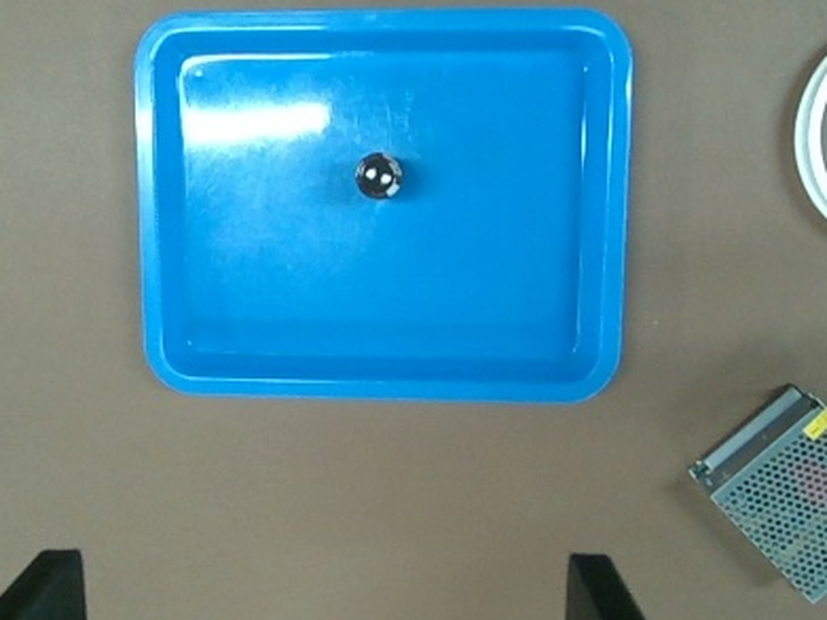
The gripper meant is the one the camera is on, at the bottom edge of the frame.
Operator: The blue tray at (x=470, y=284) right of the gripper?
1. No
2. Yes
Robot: 2
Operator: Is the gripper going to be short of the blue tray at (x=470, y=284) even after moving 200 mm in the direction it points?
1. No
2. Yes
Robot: 2
